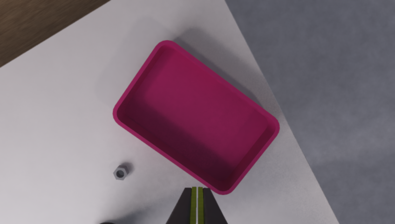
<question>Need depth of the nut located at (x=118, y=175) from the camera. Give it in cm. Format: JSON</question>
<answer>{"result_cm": 45.6}</answer>
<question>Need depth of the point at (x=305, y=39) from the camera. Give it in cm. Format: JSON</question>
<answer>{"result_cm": 100.7}</answer>
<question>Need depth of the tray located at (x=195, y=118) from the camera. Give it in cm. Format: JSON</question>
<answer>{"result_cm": 44.4}</answer>
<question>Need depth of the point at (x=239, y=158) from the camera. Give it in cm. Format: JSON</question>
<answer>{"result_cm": 45.4}</answer>
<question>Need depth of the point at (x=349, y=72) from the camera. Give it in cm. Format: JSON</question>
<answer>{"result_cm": 102.5}</answer>
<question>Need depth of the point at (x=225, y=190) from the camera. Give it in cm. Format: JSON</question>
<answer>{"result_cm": 41.7}</answer>
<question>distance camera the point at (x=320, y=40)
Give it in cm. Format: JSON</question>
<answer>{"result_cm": 100.8}</answer>
